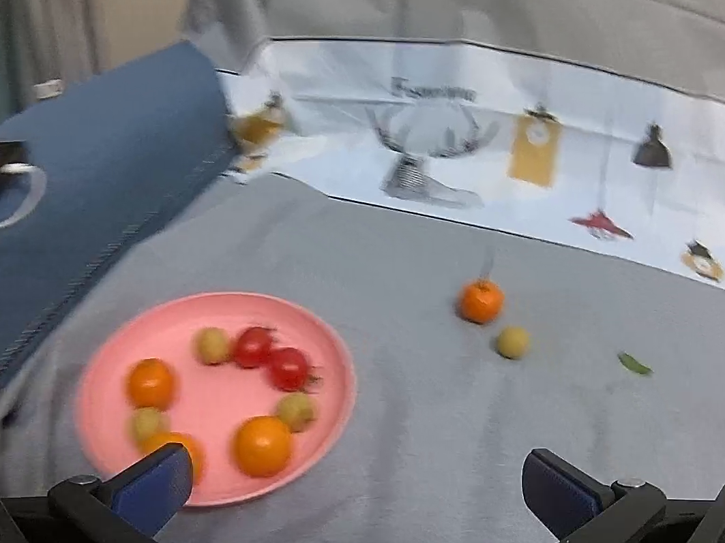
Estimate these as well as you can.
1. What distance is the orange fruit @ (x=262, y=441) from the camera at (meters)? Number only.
0.307
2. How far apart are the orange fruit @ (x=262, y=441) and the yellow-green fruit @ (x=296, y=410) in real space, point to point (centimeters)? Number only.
3.9
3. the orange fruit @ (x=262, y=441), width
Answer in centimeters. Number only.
3.8
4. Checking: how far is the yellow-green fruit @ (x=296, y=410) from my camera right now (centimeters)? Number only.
33.9
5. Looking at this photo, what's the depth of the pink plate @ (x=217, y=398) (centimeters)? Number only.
36.7
